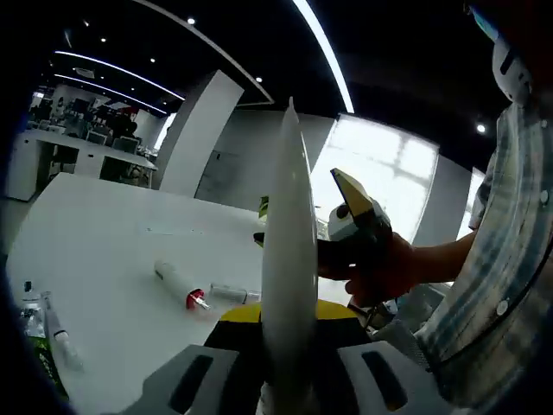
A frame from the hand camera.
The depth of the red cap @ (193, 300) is 28 cm.
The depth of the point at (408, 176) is 211 cm.
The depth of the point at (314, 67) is 190 cm.
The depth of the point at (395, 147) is 221 cm.
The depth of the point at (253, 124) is 325 cm.
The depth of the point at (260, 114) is 322 cm.
